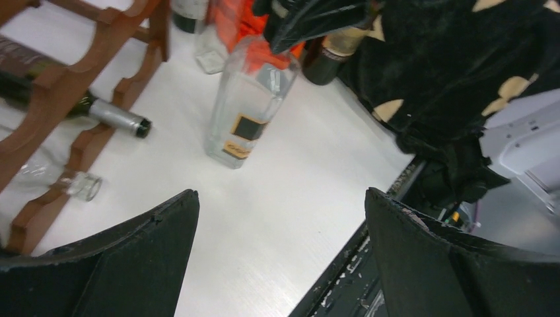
Seen by the camera, which item is not farther right, the wine bottle @ x=24, y=63 or the black cap @ x=144, y=127?

the wine bottle

Once the picture is given a quarter turn to the left, is the wine bottle @ x=24, y=63 positioned higher or lower than the black cap @ x=144, y=127?

lower

